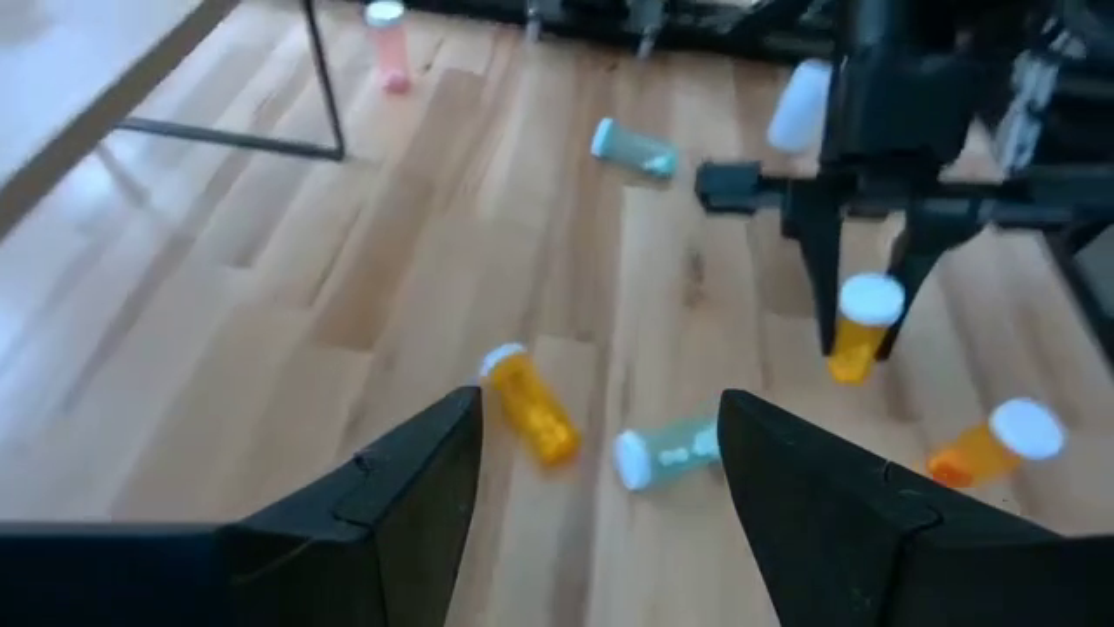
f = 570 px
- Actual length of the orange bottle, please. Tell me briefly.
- The actual length of the orange bottle is close to 69 millimeters.
